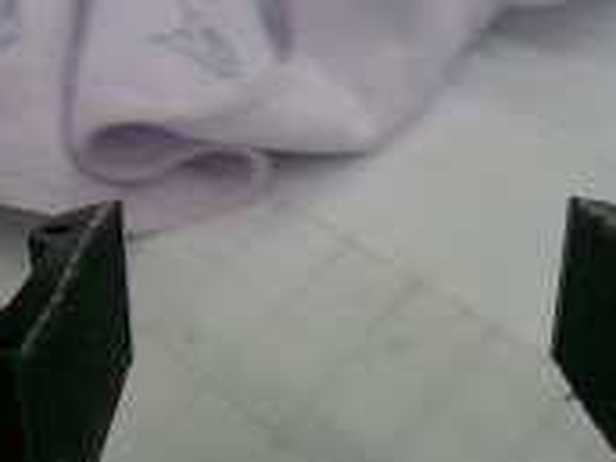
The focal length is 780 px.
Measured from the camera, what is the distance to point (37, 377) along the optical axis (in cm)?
7.0

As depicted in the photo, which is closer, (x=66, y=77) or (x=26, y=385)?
(x=26, y=385)

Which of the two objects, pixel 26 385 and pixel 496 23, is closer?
pixel 26 385

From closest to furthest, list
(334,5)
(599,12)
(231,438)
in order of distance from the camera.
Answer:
(231,438)
(334,5)
(599,12)

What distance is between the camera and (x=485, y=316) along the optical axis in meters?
0.17

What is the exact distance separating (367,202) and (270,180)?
0.03 meters

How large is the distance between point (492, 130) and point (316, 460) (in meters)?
0.10

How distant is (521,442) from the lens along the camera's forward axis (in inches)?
5.97

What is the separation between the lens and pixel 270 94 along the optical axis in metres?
0.20

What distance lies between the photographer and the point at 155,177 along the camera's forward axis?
0.649 feet

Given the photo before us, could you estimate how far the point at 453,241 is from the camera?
182 millimetres

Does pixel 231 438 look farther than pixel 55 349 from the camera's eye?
Yes

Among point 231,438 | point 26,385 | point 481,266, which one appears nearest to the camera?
point 26,385

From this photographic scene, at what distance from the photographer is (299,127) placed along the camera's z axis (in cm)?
19.7

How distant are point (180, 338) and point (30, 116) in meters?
0.06

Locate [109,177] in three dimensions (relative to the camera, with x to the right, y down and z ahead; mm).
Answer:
(-48, -13, 187)

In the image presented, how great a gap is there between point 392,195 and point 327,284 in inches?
1.22

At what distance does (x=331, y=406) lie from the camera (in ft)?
0.52

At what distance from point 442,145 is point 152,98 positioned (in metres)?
0.07

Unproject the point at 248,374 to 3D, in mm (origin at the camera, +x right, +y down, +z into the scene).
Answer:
(-13, 30, 163)

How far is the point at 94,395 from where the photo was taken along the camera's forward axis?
0.09 meters

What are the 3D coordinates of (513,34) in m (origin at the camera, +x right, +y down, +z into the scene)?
(0.060, -0.058, 0.232)

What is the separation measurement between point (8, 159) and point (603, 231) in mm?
138
